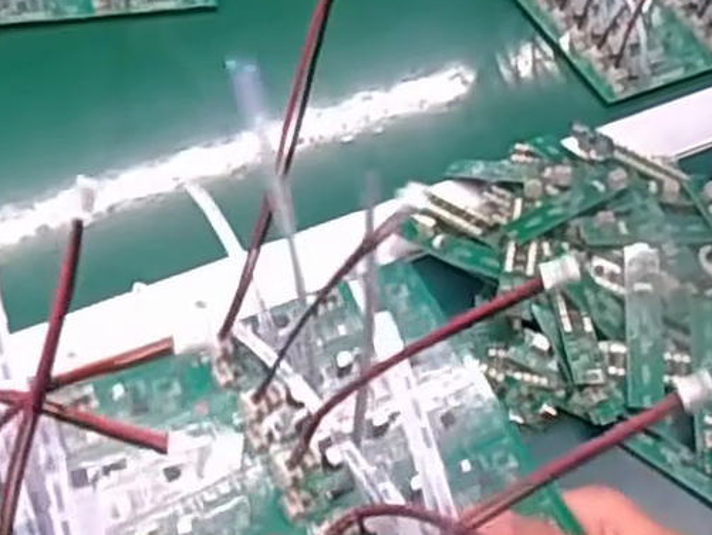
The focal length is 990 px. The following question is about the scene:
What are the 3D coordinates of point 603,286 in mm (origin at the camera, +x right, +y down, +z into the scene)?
(123, 9, 491)

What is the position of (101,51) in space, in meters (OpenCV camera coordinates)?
(-0.164, -0.140, 0.643)

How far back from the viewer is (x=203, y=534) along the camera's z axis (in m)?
0.284

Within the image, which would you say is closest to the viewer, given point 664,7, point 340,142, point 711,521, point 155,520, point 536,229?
point 155,520

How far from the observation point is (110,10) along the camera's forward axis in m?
0.640

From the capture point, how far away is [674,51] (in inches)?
25.39

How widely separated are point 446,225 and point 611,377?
120mm

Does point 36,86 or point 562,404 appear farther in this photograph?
point 36,86

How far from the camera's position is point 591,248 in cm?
50.8

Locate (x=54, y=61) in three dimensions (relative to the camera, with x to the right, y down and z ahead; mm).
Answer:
(-191, -131, 633)

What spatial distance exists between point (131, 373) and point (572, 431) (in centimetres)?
24.8

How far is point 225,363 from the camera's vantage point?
0.306m

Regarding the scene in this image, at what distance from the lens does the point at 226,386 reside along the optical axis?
0.998ft

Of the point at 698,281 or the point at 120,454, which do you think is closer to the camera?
the point at 120,454

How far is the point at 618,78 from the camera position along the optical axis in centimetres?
60.5

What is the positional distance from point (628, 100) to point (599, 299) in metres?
0.178

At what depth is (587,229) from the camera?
0.507 meters

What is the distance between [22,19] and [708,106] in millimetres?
492

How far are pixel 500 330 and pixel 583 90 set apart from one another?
7.56 inches

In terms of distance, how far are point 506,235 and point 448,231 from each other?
35mm

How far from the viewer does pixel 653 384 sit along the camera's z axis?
0.472 m

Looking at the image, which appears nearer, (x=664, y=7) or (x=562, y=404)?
(x=562, y=404)

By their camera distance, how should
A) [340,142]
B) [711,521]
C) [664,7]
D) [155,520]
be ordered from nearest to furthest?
[155,520] < [711,521] < [340,142] < [664,7]
